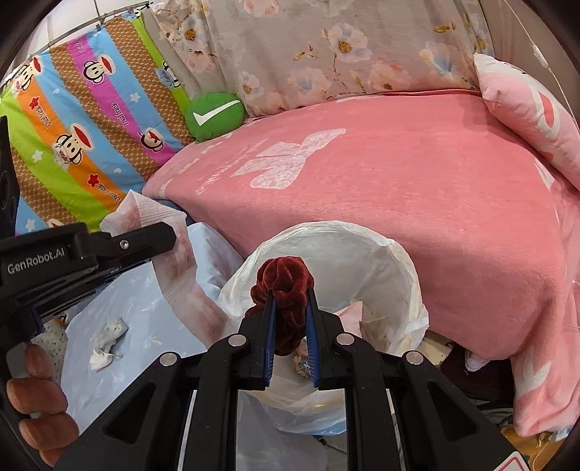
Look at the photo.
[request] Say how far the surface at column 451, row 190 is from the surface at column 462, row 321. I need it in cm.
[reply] about 19.2 cm
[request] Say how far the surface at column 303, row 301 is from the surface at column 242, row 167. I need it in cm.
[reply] about 50.7 cm
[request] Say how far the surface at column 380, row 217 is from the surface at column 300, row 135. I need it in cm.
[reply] about 42.1 cm
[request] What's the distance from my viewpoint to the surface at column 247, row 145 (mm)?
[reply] about 718 mm
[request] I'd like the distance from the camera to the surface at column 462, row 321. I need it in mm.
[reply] about 249 mm
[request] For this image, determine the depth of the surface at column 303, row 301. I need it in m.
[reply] about 0.110 m
